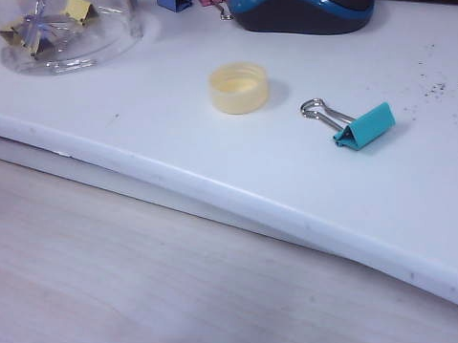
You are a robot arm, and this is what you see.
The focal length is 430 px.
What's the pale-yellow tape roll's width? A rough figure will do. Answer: 3 cm
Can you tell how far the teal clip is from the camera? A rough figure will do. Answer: 20 cm
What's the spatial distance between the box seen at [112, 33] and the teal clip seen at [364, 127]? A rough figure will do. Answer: 18 cm
